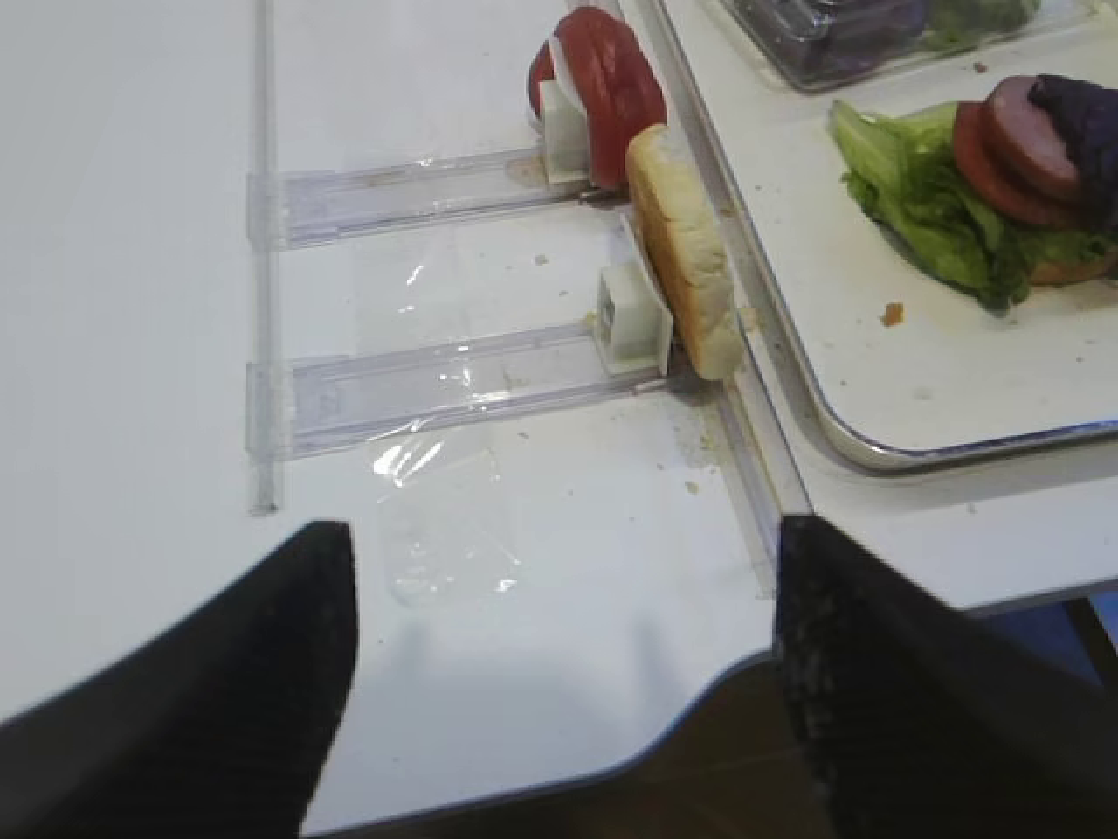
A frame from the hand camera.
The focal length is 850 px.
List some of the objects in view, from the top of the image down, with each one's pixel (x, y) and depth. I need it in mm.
red tomato: [619, 90]; 334 mm
white plastic block: [563, 114]; 343 mm
pink ham slice: [1021, 137]; 320 mm
green lettuce leaf: [904, 173]; 362 mm
clear tape piece: [317, 207]; 375 mm
bread slice: [675, 214]; 256 mm
bread slice: [1052, 273]; 338 mm
clear plastic container: [437, 306]; 346 mm
white plastic block: [633, 332]; 302 mm
white tray: [904, 369]; 325 mm
clear tape piece: [334, 404]; 320 mm
clear tape piece: [448, 530]; 293 mm

